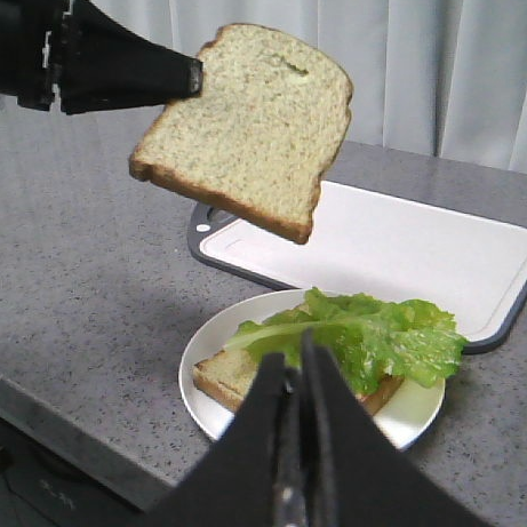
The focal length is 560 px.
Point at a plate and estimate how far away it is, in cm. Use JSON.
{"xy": [408, 413], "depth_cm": 37.3}
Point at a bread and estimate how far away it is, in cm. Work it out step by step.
Position in the image: (248, 146)
Opposite edges: (191, 97), (337, 156)
Size in the image = √((337 - 191)² + (156 - 97)²) = 157 px
True size ≈ 9.5 cm
Depth = focal length × true size / size in the image = 560 × 9.5 / 157 = 33.9 cm
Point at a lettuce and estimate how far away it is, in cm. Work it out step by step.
Position in the image: (408, 338)
Opposite edges: (238, 330), (461, 354)
Size in the image = √((461 - 238)² + (354 - 330)²) = 224 px
True size ≈ 14.9 cm
Depth = focal length × true size / size in the image = 560 × 14.9 / 224 = 37.2 cm
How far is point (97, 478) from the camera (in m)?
0.391
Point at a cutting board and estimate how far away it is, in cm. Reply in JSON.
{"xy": [388, 247], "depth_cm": 57.6}
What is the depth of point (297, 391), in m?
0.096
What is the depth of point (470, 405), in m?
0.389
